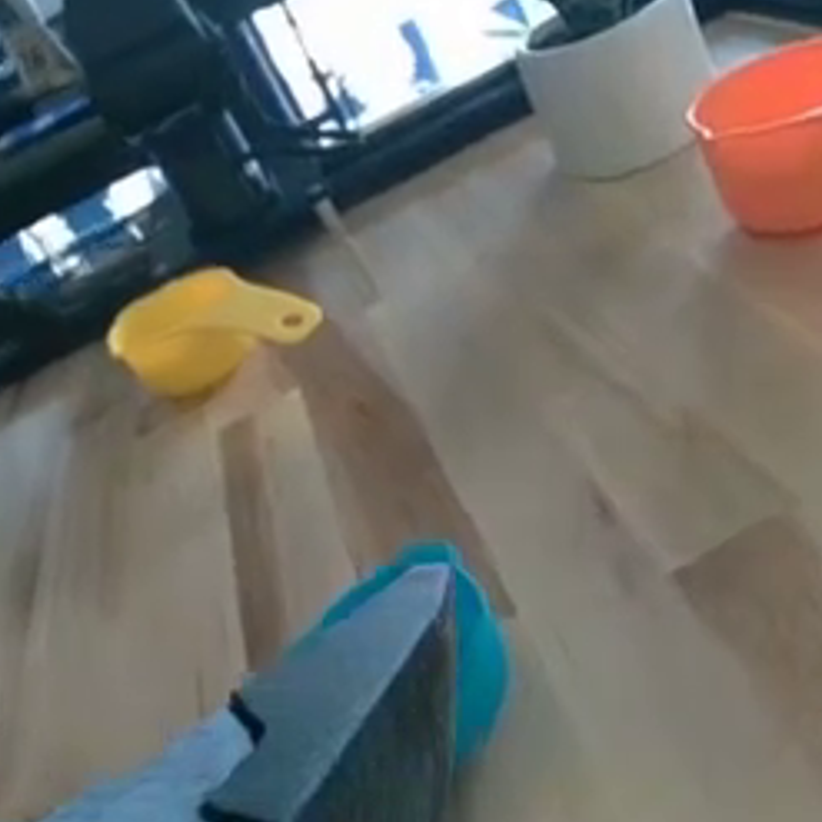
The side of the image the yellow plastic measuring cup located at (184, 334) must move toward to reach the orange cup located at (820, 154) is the right.
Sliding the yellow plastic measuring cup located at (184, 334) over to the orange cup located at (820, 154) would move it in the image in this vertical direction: up.
